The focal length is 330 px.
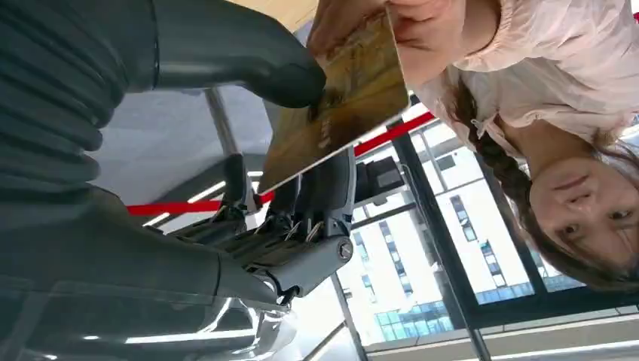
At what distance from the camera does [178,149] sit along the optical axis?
8.842 feet

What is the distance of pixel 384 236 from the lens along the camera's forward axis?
3.689m

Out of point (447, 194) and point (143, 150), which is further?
point (447, 194)

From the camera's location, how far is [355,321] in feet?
12.704

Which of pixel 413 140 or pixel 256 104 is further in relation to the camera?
pixel 413 140

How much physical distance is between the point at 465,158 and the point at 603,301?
5.220ft

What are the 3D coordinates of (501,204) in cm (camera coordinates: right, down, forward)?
(164.0, 19.3, 293.7)

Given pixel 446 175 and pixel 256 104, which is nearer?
pixel 256 104

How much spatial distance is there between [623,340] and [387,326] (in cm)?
234.2

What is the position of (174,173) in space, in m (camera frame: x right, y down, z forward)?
(-1.433, -0.094, 3.192)

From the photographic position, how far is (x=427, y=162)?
338.7 cm

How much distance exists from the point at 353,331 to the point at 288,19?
3.779 meters

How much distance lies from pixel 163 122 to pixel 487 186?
2.841m

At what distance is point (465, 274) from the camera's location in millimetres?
3036

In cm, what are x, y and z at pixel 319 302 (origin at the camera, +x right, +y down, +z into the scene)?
(-0.5, 128.4, 348.1)

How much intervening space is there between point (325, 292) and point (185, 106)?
2.495 meters

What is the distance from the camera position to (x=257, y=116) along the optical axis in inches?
102.17

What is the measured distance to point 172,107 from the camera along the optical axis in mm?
2063

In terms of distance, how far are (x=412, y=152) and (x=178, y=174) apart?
7.804ft

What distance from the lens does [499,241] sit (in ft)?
9.948

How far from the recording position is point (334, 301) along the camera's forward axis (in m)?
3.735
